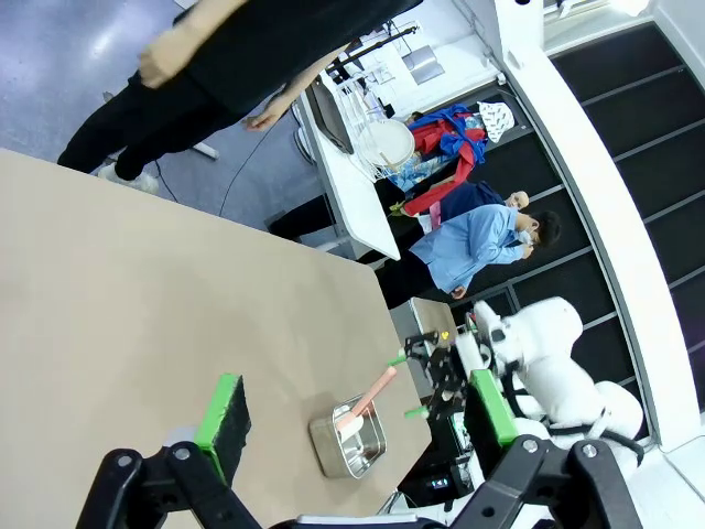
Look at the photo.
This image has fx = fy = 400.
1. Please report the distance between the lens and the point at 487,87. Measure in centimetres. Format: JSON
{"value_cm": 312.4}
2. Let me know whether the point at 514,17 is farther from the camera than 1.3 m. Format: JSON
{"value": true}
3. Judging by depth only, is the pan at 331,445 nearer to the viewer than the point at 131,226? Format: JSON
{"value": false}
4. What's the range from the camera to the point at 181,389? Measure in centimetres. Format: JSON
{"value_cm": 42.6}
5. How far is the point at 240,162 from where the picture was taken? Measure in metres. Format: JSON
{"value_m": 2.514}
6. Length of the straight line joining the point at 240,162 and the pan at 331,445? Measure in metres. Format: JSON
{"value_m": 2.274}
